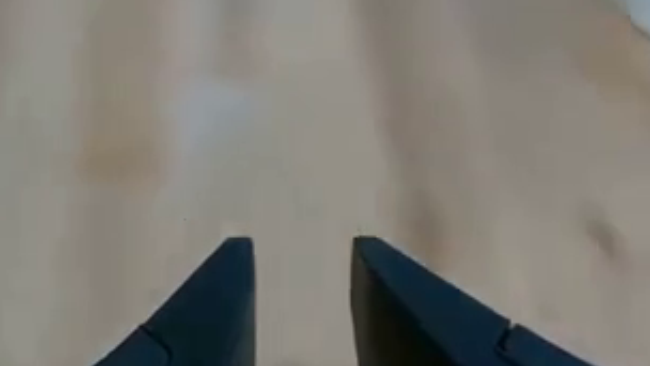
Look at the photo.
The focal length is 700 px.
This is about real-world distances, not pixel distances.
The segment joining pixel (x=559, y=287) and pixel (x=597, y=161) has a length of 5.7 centimetres.
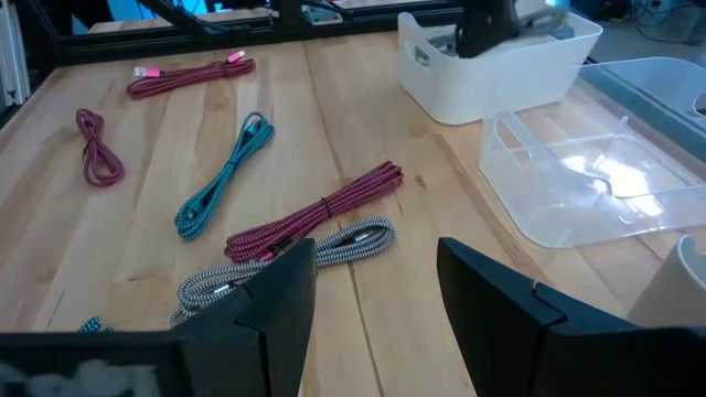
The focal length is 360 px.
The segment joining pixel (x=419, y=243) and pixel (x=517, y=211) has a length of 8.6 centimetres.
